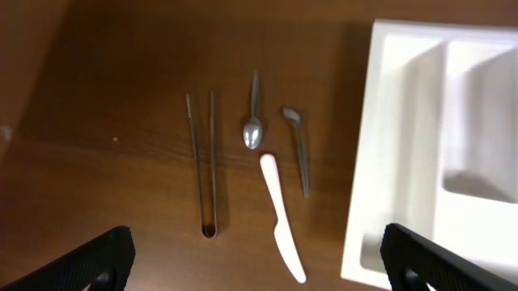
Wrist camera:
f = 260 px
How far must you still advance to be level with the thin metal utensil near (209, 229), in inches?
The thin metal utensil near (209, 229) is 8.2 in ahead.
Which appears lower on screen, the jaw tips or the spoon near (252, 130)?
The jaw tips are lower in the photo.
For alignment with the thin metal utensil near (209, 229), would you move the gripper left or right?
Pretty sure it's left.
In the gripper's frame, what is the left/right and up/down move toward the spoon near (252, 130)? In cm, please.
The alignment correction needed for the spoon near (252, 130) in the gripper's frame is 1.0 cm left and 7.4 cm down.
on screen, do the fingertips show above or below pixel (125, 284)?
The fingertips appear above pixel (125, 284) in the image.
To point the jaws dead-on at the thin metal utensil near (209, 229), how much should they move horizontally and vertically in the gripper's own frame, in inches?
The alignment correction needed for the thin metal utensil near (209, 229) in the gripper's frame is 2.8 in left and 7.6 in down.
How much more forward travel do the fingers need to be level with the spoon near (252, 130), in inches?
Estimated 10.9 in.
